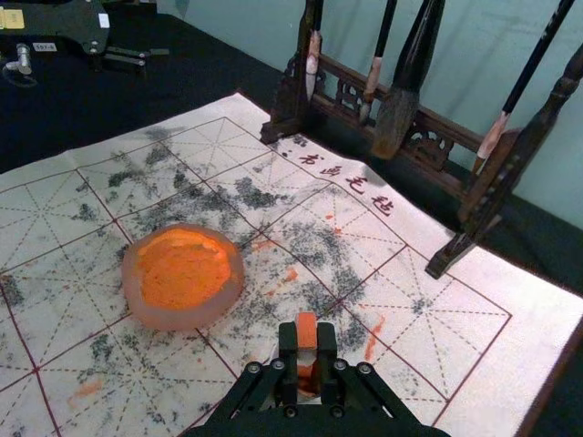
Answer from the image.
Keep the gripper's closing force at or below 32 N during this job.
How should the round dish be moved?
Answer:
Keep it level and move slowly.
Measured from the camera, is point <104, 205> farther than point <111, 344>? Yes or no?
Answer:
Yes.
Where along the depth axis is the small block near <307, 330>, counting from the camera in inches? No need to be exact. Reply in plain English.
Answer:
The small block near <307, 330> sits about 6 inches away.
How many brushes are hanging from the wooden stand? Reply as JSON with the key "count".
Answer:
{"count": 4}
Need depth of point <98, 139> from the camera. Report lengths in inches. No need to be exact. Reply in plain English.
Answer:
Roughly 17 inches from the viewpoint.
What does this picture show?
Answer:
A robot gripper reaches over a stained calligraphy practice mat with a round dish of orange ink on it and brushes hanging from a dark wooden rack behind.
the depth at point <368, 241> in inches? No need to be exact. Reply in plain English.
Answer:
The depth is 13 inches.
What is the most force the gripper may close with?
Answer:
The gripper may close with at most 32 N.
